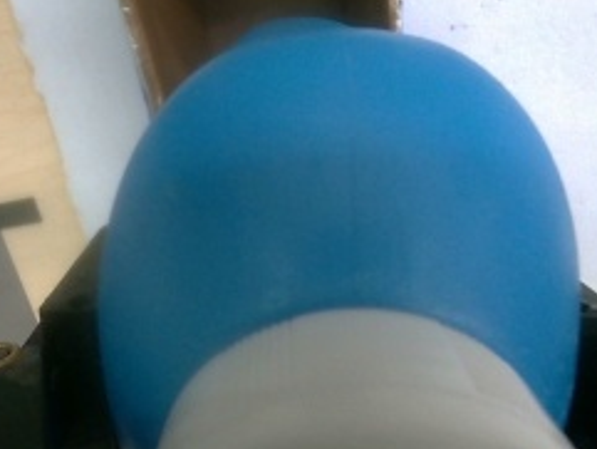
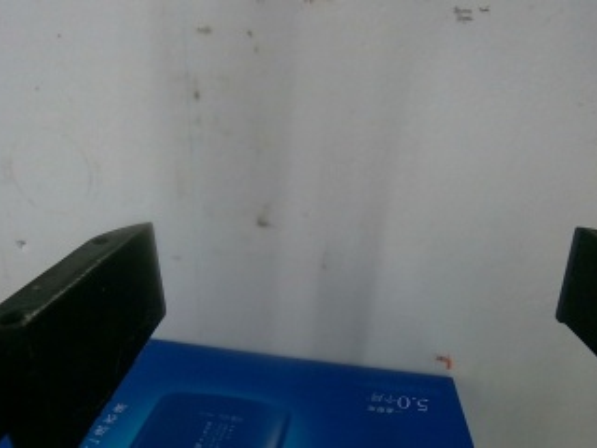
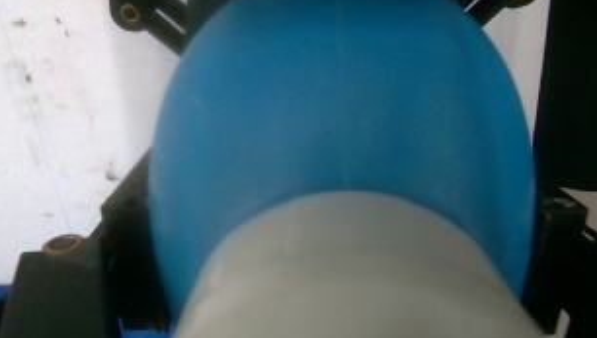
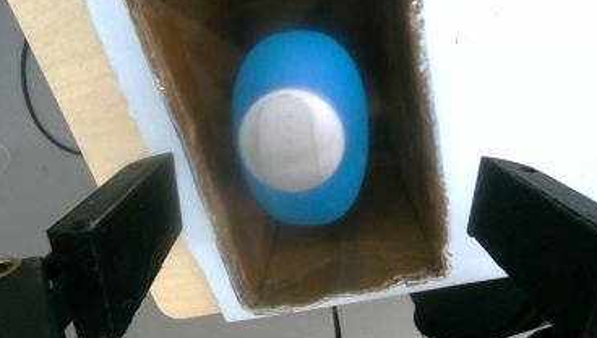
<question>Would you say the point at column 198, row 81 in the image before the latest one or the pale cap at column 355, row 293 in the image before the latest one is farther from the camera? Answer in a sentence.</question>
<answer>The point at column 198, row 81 in the image before the latest one, it's more distant.</answer>
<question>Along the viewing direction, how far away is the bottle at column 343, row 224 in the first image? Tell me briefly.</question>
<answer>0.075 m or so.</answer>
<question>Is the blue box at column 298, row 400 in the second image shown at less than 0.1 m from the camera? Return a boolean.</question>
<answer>false</answer>
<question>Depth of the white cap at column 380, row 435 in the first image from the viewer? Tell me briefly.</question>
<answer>Roughly 0.054 m from the viewpoint.</answer>
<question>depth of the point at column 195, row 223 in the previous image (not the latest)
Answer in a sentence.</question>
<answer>The point at column 195, row 223 in the previous image (not the latest) sits about 0.080 m away.</answer>
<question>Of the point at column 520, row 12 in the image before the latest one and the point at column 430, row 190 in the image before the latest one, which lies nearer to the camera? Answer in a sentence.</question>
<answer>The point at column 430, row 190 in the image before the latest one is closest.</answer>
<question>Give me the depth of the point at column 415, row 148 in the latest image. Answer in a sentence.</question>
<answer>It's about 0.153 m away.</answer>
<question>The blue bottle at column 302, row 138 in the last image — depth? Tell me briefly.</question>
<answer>About 0.106 m.</answer>
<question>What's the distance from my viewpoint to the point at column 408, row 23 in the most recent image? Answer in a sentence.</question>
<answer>It's roughly 0.123 m from the lens.</answer>
